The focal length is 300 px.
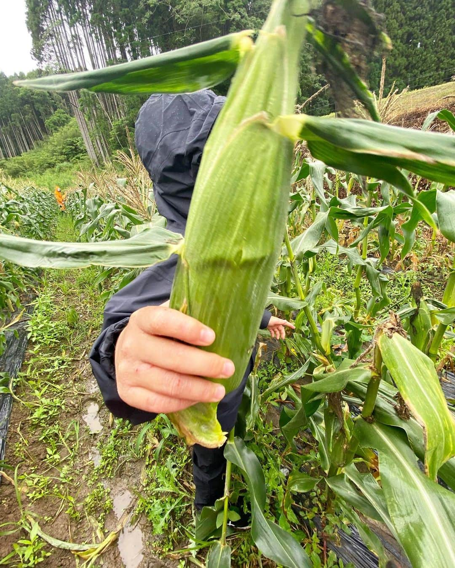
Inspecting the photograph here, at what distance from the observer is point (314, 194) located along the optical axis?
10.2 feet

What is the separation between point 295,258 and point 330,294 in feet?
4.30

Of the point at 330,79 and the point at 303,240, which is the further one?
the point at 303,240

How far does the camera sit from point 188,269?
1.30ft

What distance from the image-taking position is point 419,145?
0.30 meters

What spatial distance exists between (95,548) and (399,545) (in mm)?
1397

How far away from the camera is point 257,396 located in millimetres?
1351

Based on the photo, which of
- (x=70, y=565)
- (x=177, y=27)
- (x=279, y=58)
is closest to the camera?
(x=279, y=58)

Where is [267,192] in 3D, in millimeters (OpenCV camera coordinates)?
(45, -104, 342)

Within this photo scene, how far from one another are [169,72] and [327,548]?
1.68 m

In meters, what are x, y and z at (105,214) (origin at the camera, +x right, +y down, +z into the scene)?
(-1.30, -0.74, 3.20)

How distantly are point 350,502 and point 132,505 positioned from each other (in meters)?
1.29

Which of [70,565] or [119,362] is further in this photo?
[70,565]

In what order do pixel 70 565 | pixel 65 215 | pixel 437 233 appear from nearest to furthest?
pixel 70 565, pixel 437 233, pixel 65 215

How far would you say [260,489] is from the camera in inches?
41.9

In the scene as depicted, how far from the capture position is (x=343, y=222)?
358 cm

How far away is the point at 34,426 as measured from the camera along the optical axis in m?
2.23

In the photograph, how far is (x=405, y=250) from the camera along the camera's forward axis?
141cm

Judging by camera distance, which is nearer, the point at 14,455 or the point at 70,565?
the point at 70,565

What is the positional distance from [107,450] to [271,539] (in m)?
1.34

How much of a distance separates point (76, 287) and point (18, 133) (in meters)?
44.4

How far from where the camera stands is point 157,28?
1831 centimetres

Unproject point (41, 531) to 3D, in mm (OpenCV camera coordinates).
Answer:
(-986, 1314, 1588)
